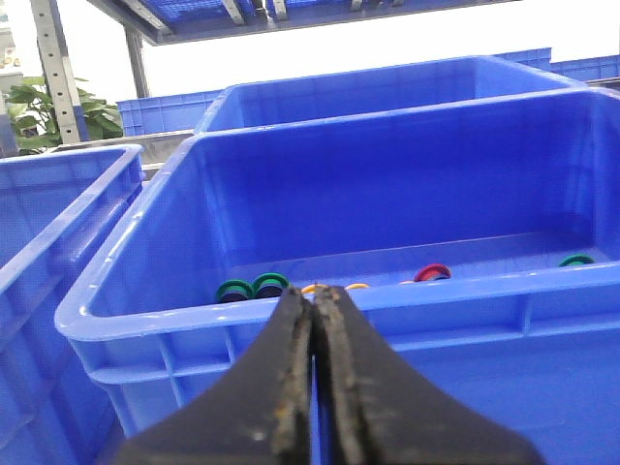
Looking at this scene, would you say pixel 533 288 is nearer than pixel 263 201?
Yes

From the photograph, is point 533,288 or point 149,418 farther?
point 149,418

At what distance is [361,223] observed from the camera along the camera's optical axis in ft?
1.76

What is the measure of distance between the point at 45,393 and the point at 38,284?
6.6 cm

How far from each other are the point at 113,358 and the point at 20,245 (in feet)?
1.30

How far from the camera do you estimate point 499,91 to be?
0.71m

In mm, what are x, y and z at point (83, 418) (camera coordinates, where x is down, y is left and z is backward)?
(140, 153, -323)

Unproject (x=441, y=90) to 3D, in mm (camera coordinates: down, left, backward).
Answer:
(-203, -221, -807)

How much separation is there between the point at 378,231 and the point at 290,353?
46.6 cm

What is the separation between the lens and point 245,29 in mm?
2092

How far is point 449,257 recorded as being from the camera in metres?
0.52

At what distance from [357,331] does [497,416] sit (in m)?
0.19

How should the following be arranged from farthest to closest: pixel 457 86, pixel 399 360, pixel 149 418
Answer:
pixel 457 86 > pixel 149 418 > pixel 399 360

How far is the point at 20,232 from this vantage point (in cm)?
53.0

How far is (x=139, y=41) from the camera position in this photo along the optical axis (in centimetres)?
197.8

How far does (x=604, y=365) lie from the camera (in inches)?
8.94

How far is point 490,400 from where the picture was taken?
0.24 meters

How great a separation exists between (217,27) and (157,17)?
0.30 meters

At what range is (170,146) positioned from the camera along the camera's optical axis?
3.913 ft

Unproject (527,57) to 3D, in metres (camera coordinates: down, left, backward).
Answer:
(-0.490, -0.693, -1.532)

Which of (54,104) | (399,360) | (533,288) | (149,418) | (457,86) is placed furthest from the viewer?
(54,104)

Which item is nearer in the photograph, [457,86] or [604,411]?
[604,411]

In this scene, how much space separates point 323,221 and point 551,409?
32.5 cm
